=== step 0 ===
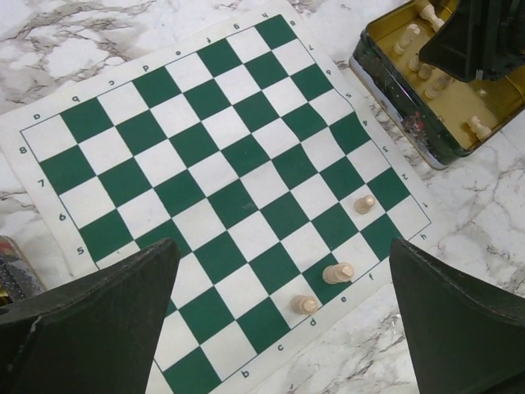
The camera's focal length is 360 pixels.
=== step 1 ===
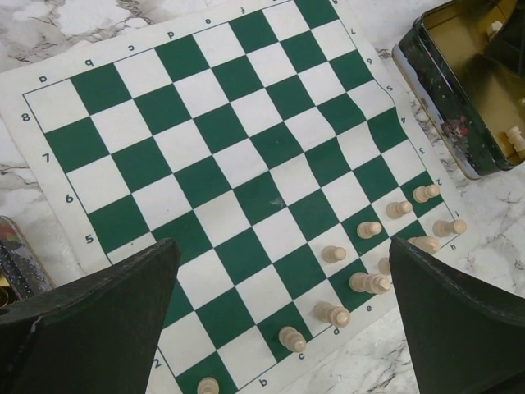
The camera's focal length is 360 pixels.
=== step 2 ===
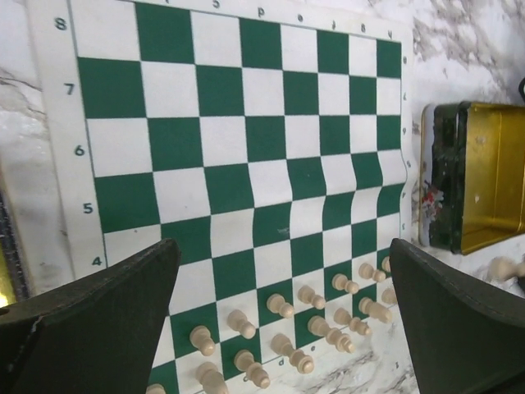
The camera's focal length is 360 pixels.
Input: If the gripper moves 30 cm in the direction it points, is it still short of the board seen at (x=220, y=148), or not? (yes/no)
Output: no
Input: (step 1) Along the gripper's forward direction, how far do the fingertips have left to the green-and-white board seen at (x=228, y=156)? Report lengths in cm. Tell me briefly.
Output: Approximately 15.3 cm.
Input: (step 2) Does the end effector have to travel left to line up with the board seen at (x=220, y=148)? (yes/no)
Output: yes
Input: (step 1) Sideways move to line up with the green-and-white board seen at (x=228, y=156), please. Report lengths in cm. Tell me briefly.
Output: 5.5 cm to the left, more or less.
